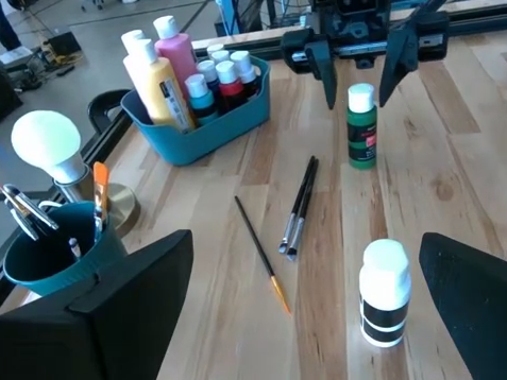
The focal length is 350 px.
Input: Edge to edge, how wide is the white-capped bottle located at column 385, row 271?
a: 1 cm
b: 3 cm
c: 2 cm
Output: b
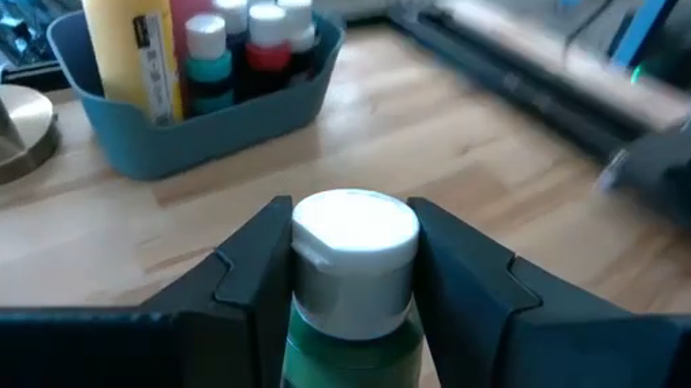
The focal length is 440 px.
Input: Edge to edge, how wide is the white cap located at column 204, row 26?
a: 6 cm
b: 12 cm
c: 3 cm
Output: c
